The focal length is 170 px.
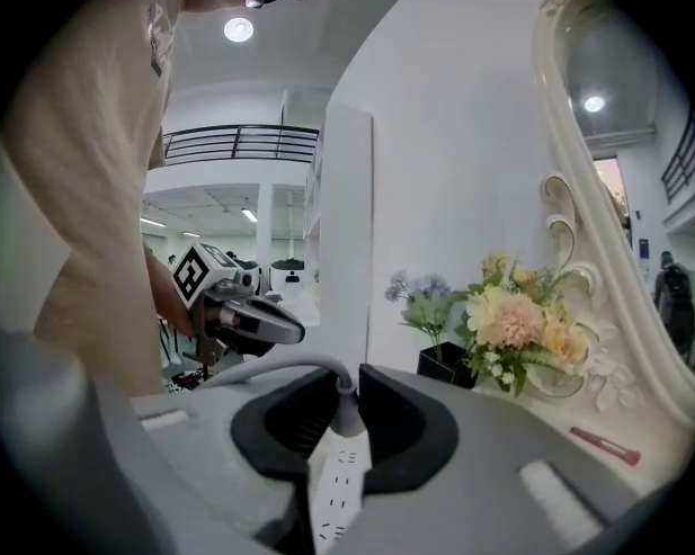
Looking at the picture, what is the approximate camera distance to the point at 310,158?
9.185 feet

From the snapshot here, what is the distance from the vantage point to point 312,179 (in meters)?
1.279

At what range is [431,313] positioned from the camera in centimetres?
33.4

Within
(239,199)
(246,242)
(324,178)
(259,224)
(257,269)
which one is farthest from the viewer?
(246,242)

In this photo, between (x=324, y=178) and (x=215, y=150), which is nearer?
(x=324, y=178)

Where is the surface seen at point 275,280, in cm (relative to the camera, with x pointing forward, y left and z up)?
(203.4, 90.1, -4.1)

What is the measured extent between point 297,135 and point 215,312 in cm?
382.3

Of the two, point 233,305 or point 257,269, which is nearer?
point 233,305

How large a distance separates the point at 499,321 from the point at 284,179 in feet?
10.608

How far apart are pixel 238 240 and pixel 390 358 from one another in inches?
215.43

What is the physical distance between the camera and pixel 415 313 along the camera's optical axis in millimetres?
356

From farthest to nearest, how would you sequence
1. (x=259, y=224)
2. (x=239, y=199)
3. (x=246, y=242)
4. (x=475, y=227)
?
1. (x=246, y=242)
2. (x=239, y=199)
3. (x=259, y=224)
4. (x=475, y=227)

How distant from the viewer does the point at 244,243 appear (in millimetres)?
4663

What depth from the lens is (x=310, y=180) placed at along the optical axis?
137.6 cm

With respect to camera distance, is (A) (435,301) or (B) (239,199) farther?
(B) (239,199)

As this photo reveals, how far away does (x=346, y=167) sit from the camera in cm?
76.4

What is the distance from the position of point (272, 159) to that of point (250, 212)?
1.608 m

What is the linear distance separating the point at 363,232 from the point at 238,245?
514.3 cm

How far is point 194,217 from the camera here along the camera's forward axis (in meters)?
3.508

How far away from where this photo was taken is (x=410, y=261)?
54.2 centimetres

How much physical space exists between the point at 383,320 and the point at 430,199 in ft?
1.667

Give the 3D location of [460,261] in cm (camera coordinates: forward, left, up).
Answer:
(35.8, -26.5, 3.8)

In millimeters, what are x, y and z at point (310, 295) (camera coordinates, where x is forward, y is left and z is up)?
(1509, 336, -163)
